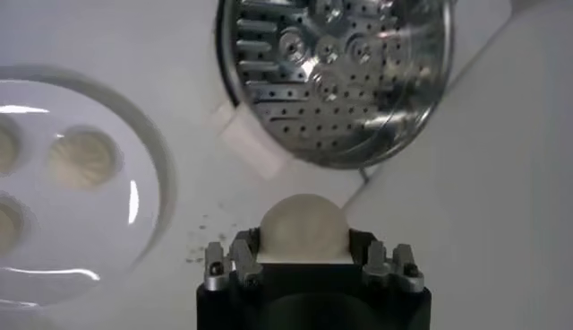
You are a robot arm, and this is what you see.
How far from the point at (332, 14) is the point at (328, 19) in cm? -> 0.9 centimetres
what depth is the point at (146, 170) at
Use cm. -> 45.5 centimetres
How far back from the lens is the point at (240, 125) in cm? -> 32.6 centimetres
Which sits in front relative to the camera, the point at (408, 210) or the point at (328, 19)? -> the point at (328, 19)
Camera-to-point at (392, 83) range in cm? -> 43.9 centimetres
In this picture, how far from the camera is the point at (332, 14) in cm? -> 38.9 centimetres
What's the range from the camera to the point at (281, 108) in cm? -> 39.2 centimetres
